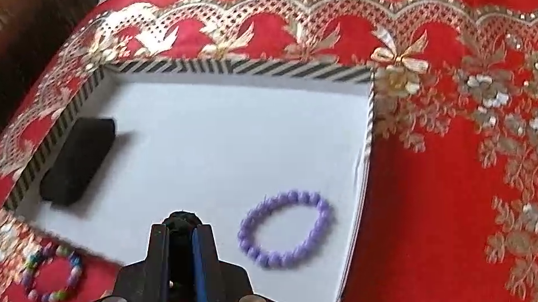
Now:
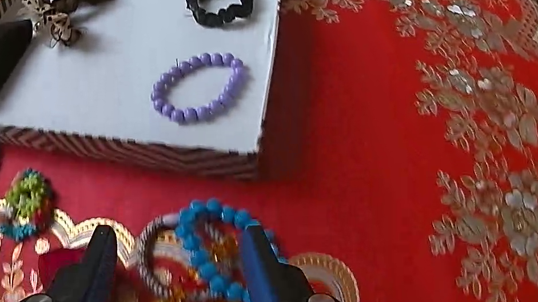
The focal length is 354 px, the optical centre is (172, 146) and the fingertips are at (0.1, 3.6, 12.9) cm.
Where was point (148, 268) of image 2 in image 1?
out of view
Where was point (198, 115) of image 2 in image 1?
[282, 262]
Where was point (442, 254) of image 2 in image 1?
out of view
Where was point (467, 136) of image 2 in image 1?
[526, 283]
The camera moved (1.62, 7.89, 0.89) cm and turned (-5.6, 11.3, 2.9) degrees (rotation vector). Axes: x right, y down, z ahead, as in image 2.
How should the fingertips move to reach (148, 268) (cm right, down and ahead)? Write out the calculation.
Same point in image 1: out of view, so can't triangulate
Depth ≈ 20.6 cm
Right of the camera ≈ -1.5 cm
Down from the camera ≈ 7.4 cm
Offset = (right, down, depth) − fingertips = (-1.5, 7.4, 20.6) − (0.1, 3.6, 12.9) = (-1.6, 3.8, 7.7) cm
If I closed now, would that point be between the fingertips? no
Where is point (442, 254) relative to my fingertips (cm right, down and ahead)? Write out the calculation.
Same point in image 1: out of view, so can't triangulate
Depth ≈ 16.1 cm
Right of the camera ≈ 16.4 cm
Down from the camera ≈ 6.6 cm
Offset = (right, down, depth) − fingertips = (16.4, 6.6, 16.1) − (0.1, 3.6, 12.9) = (16.3, 3.0, 3.2) cm
If I closed now, would that point be between the fingertips? no
